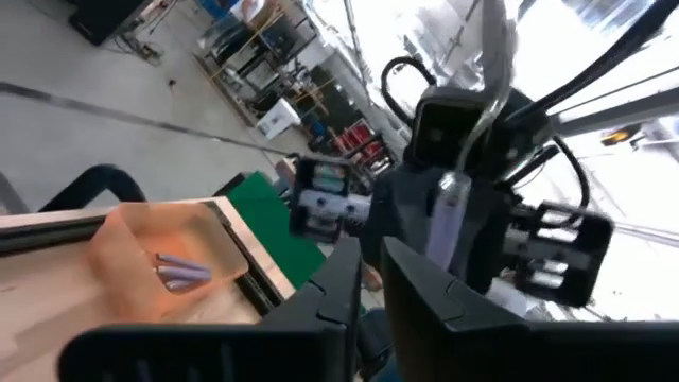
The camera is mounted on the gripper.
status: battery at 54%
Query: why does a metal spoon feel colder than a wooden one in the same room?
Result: metal conducts heat away from your hand faster than wood does.
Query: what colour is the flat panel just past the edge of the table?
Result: it's green.
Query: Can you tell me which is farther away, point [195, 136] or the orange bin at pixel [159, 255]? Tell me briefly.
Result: It's point [195, 136].
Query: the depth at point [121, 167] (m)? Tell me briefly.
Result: About 2.06 m from the camera.
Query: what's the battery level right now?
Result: 54%
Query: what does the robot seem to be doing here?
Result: moving marker-like things into or out of a container
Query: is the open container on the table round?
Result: no, it's squarish
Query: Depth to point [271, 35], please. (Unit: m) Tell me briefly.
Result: Roughly 5.01 m from the viewpoint.
